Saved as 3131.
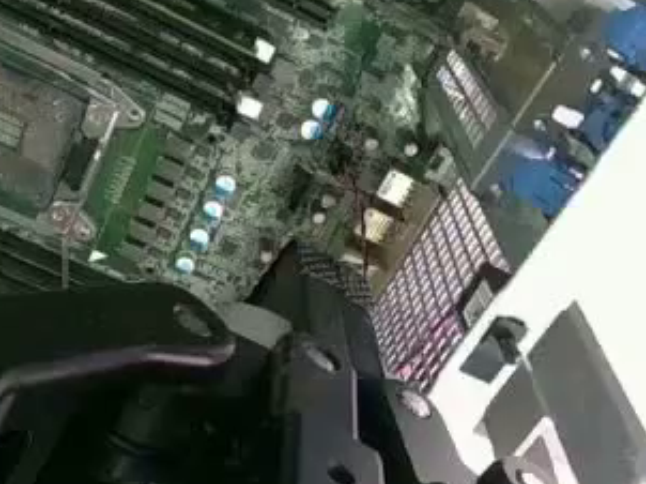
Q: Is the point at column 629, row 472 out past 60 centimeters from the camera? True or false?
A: false
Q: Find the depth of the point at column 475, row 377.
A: approximately 22.0 centimeters
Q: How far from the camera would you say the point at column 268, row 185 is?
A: approximately 35.7 centimeters
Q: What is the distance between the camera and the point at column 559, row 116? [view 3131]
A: approximately 22.8 centimeters
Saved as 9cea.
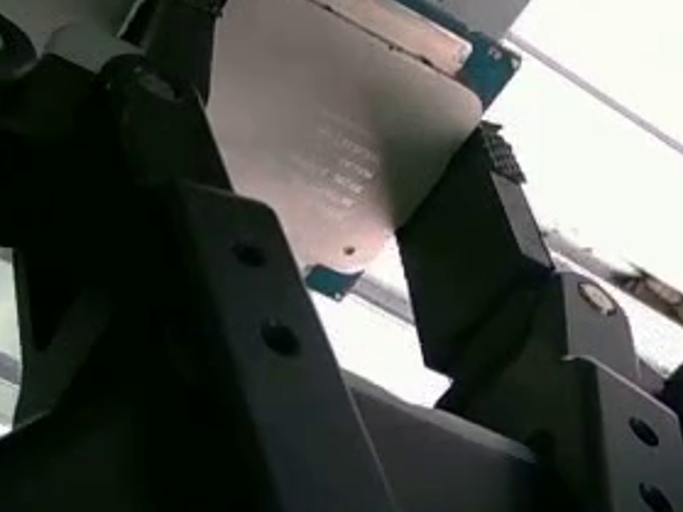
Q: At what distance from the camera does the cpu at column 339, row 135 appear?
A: approximately 14.7 centimeters
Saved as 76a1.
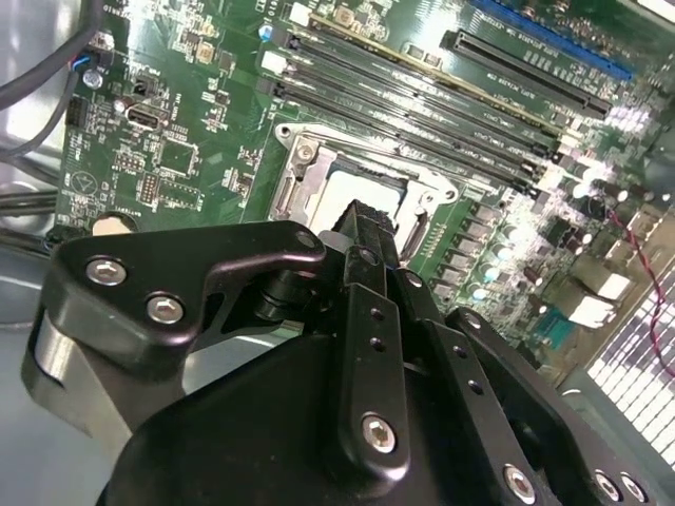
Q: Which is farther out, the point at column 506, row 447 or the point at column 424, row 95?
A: the point at column 424, row 95
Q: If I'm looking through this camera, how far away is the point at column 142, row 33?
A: approximately 18.1 centimeters
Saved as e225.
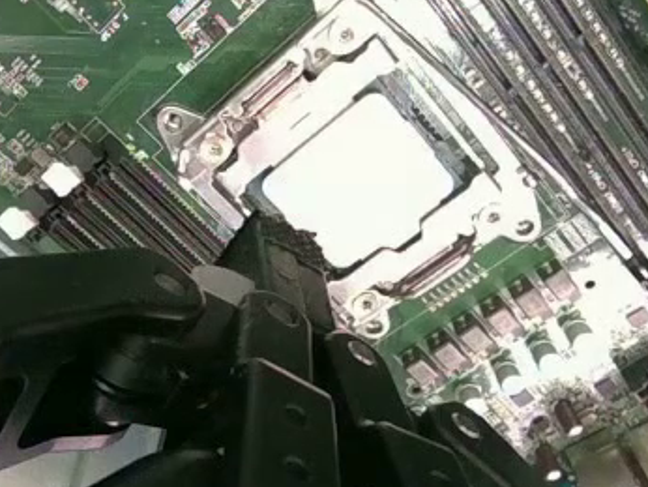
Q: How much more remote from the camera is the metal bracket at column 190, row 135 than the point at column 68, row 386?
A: approximately 10.5 centimeters
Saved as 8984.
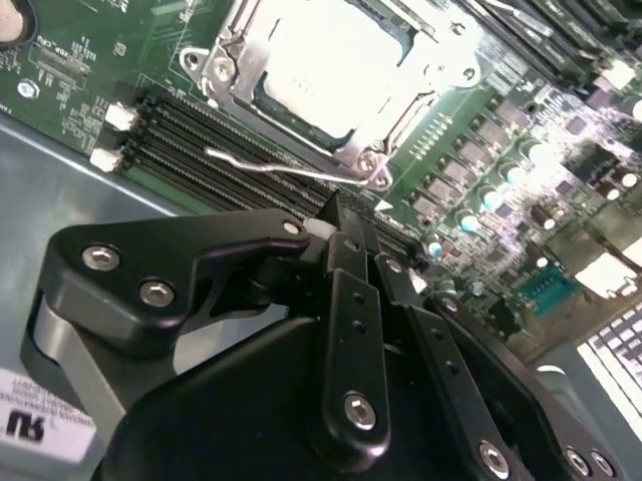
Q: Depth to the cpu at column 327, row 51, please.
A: approximately 14.7 centimeters
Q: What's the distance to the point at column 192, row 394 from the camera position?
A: approximately 6.2 centimeters
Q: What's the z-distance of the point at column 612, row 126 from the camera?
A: approximately 16.9 centimeters
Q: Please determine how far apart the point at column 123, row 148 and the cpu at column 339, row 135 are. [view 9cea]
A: approximately 5.4 centimeters
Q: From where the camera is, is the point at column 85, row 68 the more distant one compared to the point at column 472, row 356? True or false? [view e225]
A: false
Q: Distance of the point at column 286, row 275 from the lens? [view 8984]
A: approximately 11.2 centimeters
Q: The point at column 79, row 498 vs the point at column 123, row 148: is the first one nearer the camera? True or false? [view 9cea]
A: true
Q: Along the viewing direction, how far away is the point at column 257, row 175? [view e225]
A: approximately 21.5 centimeters
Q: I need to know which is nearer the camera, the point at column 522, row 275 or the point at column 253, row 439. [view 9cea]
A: the point at column 253, row 439
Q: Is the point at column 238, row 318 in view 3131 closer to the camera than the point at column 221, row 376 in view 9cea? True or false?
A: false
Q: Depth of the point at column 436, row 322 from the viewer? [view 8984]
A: approximately 10.1 centimeters
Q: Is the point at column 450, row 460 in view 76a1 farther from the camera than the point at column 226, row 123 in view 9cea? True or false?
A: false
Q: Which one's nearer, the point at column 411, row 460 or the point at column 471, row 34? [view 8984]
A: the point at column 411, row 460
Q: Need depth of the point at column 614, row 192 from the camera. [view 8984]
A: approximately 17.3 centimeters
